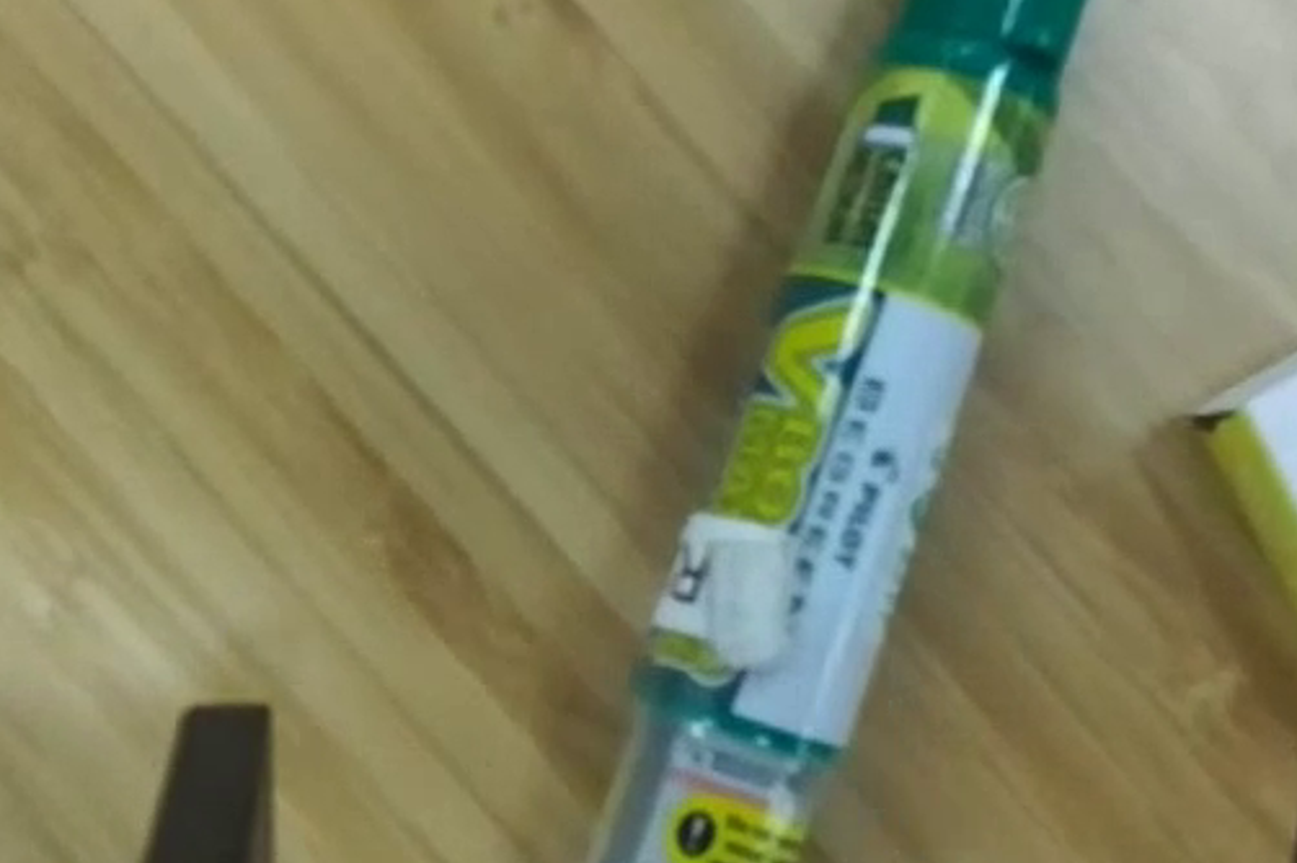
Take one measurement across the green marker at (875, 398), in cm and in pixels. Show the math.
True size ≈ 1.9 cm
Edge pixels: (761, 359), (954, 425)
Size in pixels = sqrt((954 - 761)^2 + (425 - 359)^2) = 204 px
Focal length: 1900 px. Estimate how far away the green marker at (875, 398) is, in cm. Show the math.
Depth = focal length * true size / size in pixels = 1900 * 1.9 / 204 = 17.7 cm
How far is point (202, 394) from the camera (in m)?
0.20
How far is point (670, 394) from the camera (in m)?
0.20
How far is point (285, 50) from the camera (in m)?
0.20
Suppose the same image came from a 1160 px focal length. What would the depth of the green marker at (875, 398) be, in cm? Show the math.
Depth = focal length * true size / size in pixels = 1160 * 1.9 / 204 = 10.8 cm
